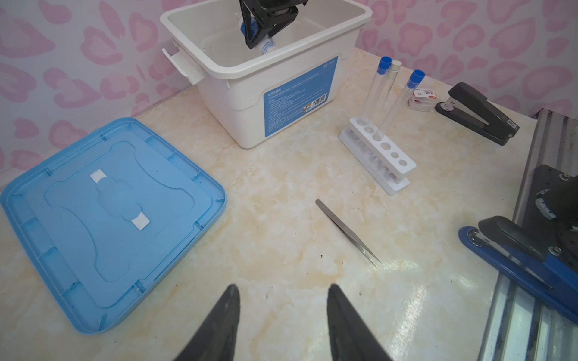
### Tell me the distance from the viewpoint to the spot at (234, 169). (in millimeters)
Approx. 390 millimeters

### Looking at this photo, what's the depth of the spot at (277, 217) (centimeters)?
Approx. 34.1 centimeters

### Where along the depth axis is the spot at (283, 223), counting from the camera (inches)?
Approx. 13.2 inches

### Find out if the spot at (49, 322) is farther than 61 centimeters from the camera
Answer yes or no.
No

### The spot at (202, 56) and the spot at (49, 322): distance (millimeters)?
Approx. 386 millimeters

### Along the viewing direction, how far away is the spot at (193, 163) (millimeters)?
Approx. 376 millimeters

